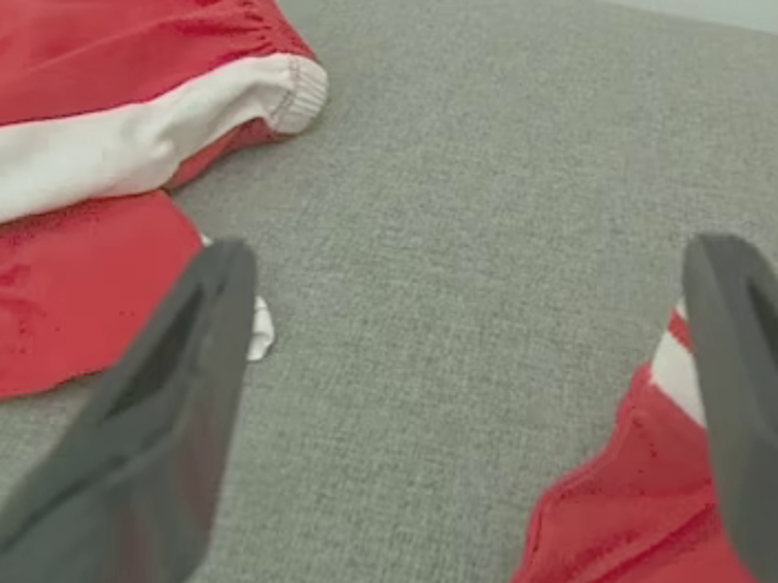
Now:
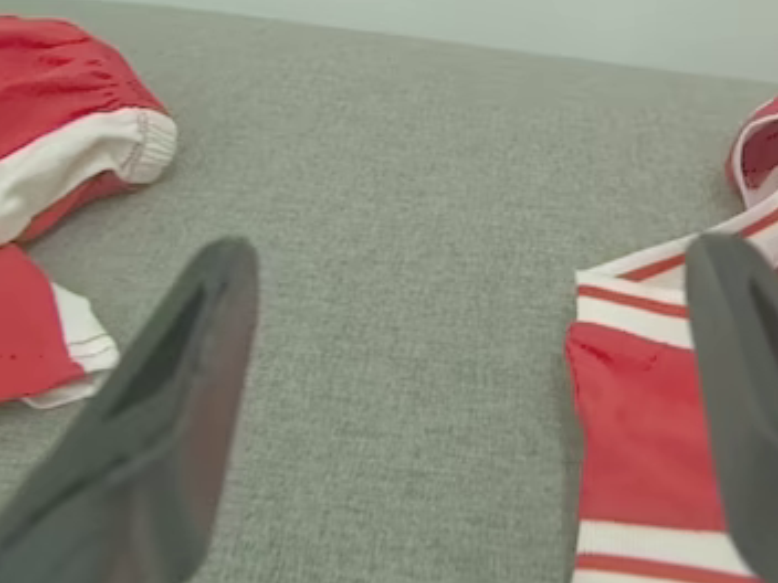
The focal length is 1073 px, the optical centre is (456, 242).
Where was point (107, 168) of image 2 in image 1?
[257, 116]
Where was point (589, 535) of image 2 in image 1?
hidden
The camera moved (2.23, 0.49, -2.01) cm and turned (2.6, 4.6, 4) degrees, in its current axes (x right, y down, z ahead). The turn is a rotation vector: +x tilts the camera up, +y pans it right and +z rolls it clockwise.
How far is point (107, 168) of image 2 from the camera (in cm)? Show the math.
In image 1: (257, 116)
Lens distortion: small
With the camera's turn undone = (257, 116) rotated by (-2.6, -4.6, -4) degrees = (161, 181)
Disparity in x = 161 - 107 = 54 px
Pixels from centre = 161 - 456 = -295 px
Depth = (focal length × move right - pixels from centre × move ahead) / disparity = (1073 × 2.23 - (-295) × (-2.01)) / 54 = (2392.79 - 592.95) / 54 = 1799.84 / 54 = 33.3 cm
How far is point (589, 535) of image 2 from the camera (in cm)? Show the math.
In image 1: hidden, so can't triangulate
Depth by eye ≈ 23.9 cm
